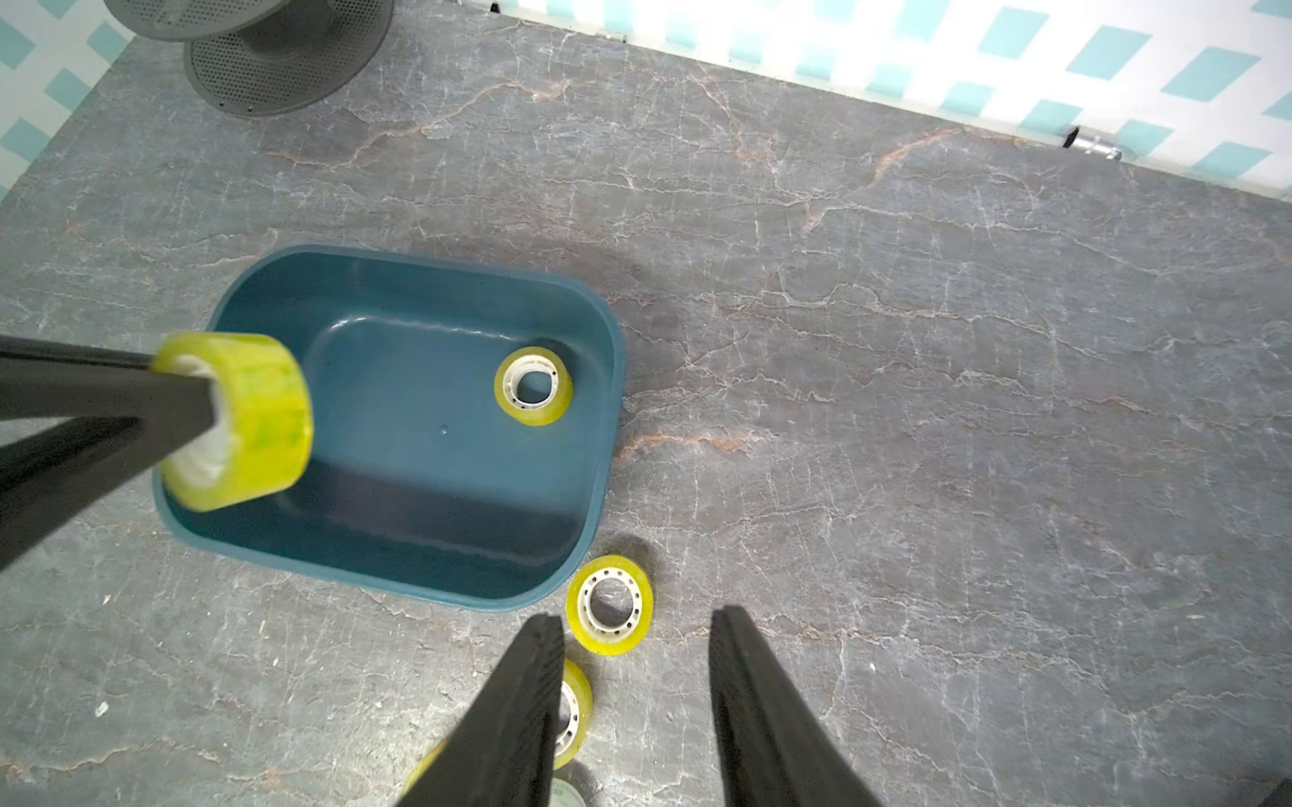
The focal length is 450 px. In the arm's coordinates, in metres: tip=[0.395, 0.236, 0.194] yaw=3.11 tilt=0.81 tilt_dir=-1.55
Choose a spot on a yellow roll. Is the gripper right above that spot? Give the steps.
Yellow roll: pixel (607, 640)
Going straight down, the gripper lands at: (657, 596)
Offset right in the picture ≈ -0.026 m
Offset up in the picture ≈ -0.021 m
Picture right, in the arm's axes = (cos(yaw), sin(yaw)) = (cos(3.11), sin(3.11)) = (-1.000, 0.032)
Picture up, in the arm's axes = (-sin(yaw), cos(yaw)) = (-0.032, -1.000)
Move = offset right * picture right + offset up * picture up = -0.026 * (-1.000, 0.032) + (-0.021) * (-0.032, -1.000) = (0.027, 0.020) m
Target = tip + move = (0.395, 0.236) + (0.027, 0.020) = (0.422, 0.256) m
Length of the move = sqrt(0.027^2 + 0.020^2) = 0.034 m
Lined up (within 0.02 m)? 0.034 >= 0.02, so no
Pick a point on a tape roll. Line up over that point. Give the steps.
Tape roll: pixel (249, 455)
Going straight down, the gripper lands at: (657, 596)
Offset right in the picture ≈ -0.109 m
Offset up in the picture ≈ 0.042 m
Picture right, in the arm's axes = (cos(yaw), sin(yaw)) = (cos(3.11), sin(3.11)) = (-1.000, 0.032)
Picture up, in the arm's axes = (-sin(yaw), cos(yaw)) = (-0.032, -1.000)
Move = offset right * picture right + offset up * picture up = -0.109 * (-1.000, 0.032) + 0.042 * (-0.032, -1.000) = (0.108, -0.045) m
Target = tip + move = (0.395, 0.236) + (0.108, -0.045) = (0.503, 0.191) m
Length of the move = sqrt(0.108^2 + (-0.045)^2) = 0.117 m
Lined up before moving (within 0.02 m)? 0.117 >= 0.02, so no
